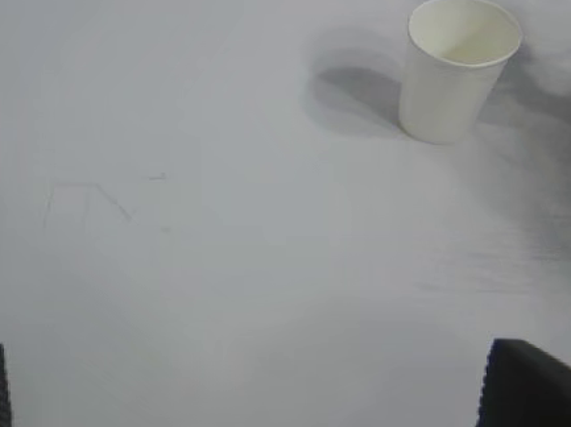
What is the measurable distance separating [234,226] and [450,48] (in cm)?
21.4

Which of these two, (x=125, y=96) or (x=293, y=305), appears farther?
(x=125, y=96)

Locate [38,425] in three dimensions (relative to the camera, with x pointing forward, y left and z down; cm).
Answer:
(36.4, 13.4, 11.5)

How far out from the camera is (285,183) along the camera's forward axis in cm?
48.0

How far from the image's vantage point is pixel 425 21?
1.625 ft

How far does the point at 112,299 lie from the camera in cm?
41.5

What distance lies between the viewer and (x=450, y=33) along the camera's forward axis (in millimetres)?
510

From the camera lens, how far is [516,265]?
1.464 ft

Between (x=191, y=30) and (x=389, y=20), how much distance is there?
171 millimetres

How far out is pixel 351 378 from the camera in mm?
391

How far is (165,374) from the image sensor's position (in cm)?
38.6

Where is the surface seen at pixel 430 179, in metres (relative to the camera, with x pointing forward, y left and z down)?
(0.490, -0.103, -0.024)

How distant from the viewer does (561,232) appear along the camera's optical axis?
46.5 centimetres

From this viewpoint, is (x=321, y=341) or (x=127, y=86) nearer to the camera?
(x=321, y=341)

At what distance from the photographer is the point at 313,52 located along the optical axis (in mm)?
570

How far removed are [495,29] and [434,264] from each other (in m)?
0.173

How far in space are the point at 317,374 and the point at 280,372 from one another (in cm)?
2.1

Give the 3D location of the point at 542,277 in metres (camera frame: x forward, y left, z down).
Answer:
(0.441, -0.163, 0.041)

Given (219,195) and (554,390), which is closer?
(554,390)

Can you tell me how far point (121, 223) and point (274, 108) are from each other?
154 mm

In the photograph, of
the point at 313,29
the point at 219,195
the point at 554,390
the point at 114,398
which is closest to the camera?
the point at 554,390

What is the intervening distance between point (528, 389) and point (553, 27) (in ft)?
1.852

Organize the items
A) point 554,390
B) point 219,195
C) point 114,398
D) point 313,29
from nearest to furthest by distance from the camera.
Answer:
point 554,390
point 114,398
point 219,195
point 313,29
